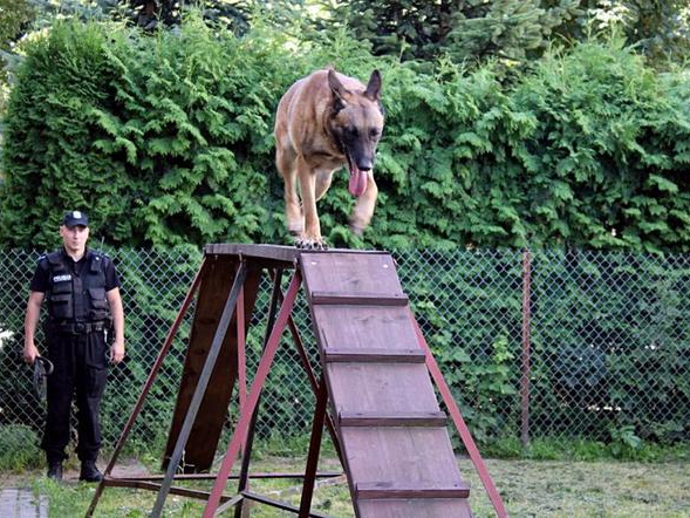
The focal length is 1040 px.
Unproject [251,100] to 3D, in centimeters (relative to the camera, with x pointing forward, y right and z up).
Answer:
(923, -83, 141)

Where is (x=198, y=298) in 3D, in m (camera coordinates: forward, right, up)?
(6.83, -0.96, -0.26)

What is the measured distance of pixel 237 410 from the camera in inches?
365

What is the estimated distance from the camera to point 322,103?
17.6 feet

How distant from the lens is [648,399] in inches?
393

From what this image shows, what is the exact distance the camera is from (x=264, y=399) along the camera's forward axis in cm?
938

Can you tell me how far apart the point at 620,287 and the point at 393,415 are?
573 centimetres

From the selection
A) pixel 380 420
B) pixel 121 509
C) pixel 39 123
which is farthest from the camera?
pixel 39 123

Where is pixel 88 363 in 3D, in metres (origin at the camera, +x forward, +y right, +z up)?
(8.21, -2.03, -0.83)

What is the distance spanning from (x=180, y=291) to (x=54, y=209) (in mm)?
1280

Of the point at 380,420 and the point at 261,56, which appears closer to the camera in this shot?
the point at 380,420

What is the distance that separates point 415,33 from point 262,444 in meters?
5.60

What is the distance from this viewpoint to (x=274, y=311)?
270 inches

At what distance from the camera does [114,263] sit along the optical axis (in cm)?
899

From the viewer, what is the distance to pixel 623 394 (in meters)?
9.92

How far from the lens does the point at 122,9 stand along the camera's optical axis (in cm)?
1185

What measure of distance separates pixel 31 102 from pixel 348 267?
15.6 ft

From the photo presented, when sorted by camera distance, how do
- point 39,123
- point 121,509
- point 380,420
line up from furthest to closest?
point 39,123
point 121,509
point 380,420

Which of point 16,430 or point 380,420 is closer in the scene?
point 380,420

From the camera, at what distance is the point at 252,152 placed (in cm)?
934

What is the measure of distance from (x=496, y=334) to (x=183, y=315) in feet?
13.1

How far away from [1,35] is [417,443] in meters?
18.5

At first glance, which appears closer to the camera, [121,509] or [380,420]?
[380,420]
